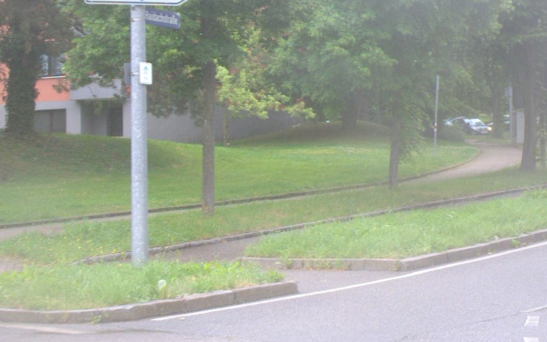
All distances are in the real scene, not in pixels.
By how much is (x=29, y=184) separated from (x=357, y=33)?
9.75m

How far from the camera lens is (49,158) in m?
47.2

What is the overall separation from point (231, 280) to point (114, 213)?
18371mm

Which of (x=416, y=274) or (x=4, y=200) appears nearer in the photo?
(x=416, y=274)

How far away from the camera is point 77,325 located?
51.4ft

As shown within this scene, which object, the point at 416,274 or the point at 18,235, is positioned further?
the point at 18,235

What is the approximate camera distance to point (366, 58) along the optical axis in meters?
38.0

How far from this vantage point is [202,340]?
560 inches

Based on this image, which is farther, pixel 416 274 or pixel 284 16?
pixel 284 16

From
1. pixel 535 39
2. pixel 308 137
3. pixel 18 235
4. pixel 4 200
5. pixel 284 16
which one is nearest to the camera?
pixel 18 235

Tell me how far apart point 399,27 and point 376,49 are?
1.09 metres

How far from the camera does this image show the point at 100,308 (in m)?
16.0

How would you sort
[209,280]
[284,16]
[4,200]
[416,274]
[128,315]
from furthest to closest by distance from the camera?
[4,200] > [284,16] > [416,274] > [209,280] > [128,315]

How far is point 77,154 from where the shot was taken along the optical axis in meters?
48.3

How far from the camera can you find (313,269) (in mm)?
22941

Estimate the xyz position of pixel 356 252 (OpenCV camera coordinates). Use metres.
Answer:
(1.13, 1.10, 22.64)

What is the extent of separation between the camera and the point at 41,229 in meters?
29.6

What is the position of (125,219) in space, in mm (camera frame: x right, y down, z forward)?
(-3160, 1022, 35286)

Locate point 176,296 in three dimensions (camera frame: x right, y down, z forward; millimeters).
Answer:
(-979, 1261, 16746)

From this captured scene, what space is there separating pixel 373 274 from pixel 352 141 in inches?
1942

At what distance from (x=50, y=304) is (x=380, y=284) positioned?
5.10 meters

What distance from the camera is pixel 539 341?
14.2 m

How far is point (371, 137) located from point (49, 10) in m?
32.3
